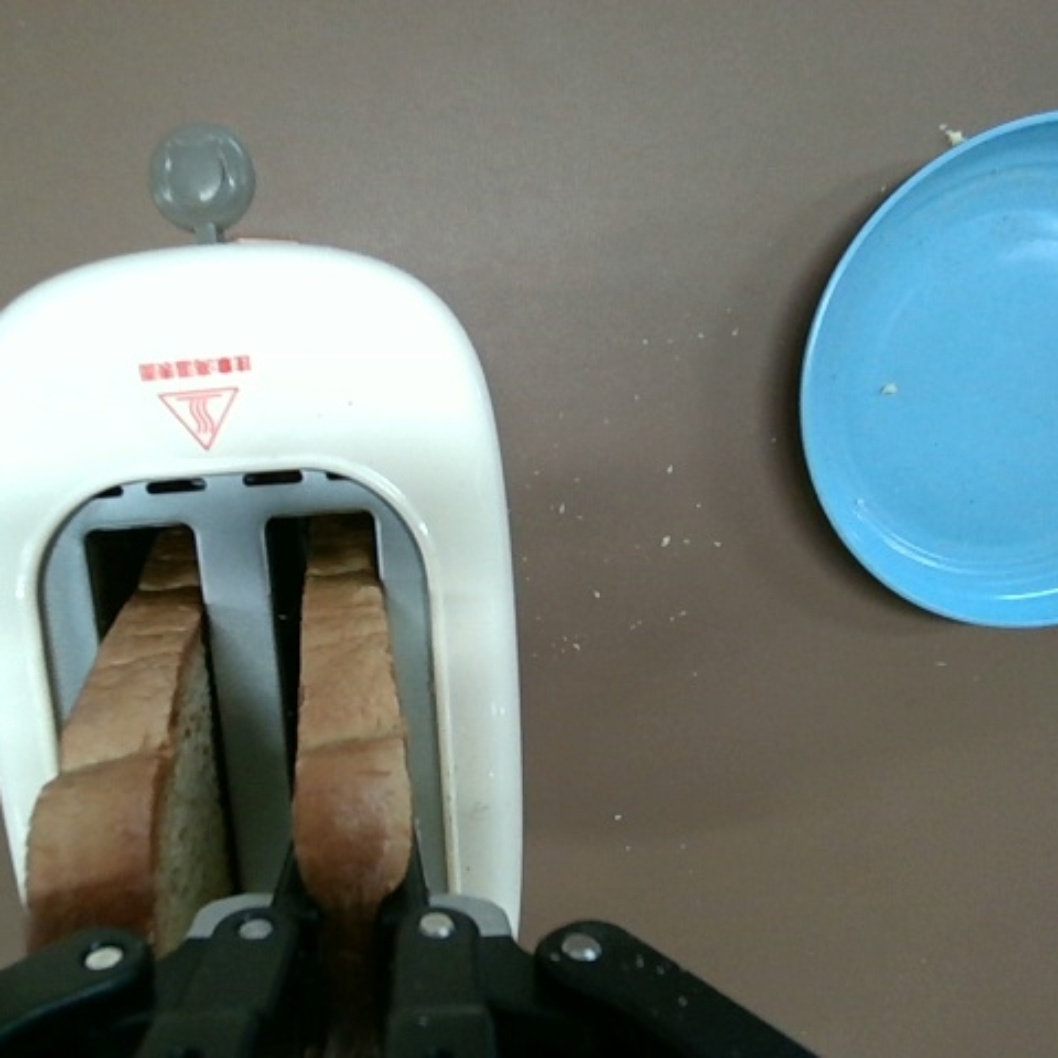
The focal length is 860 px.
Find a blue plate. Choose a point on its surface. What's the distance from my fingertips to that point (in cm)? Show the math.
Where the fingertips would meet: pixel (359, 861), depth ≈ 16.4 cm
Blue plate: pixel (957, 373), depth ≈ 34.7 cm
Forward = object depth - fingertip depth = 34.7 - 16.4 = 18.3 cm
Right of the fingertips ≈ 23.3 cm
Down from the fingertips ≈ -13.0 cm
Distance = √(forward² + right² + down²) = √(18.3² + 23.3² + (-13.0)²) = 32.4 cm
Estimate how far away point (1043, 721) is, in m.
0.387
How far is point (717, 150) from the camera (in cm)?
33.4
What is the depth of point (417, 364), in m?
0.190
